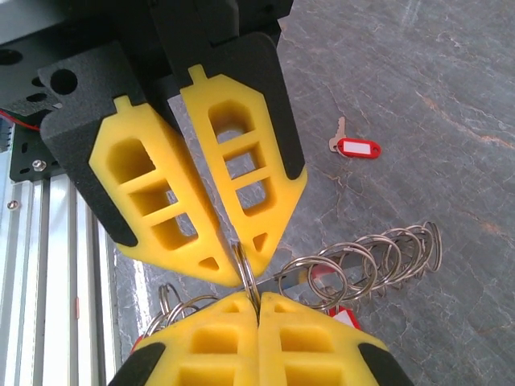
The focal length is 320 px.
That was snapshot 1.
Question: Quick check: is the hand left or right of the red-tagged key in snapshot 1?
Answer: left

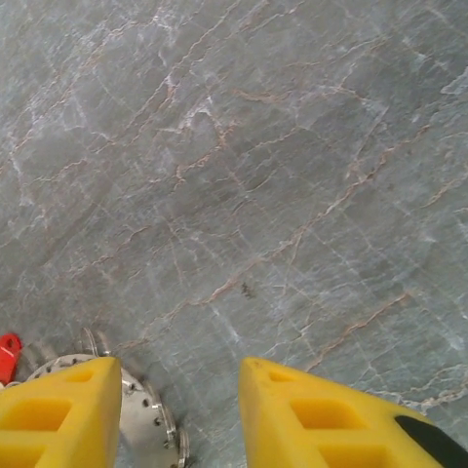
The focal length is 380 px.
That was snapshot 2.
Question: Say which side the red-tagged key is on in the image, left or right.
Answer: left

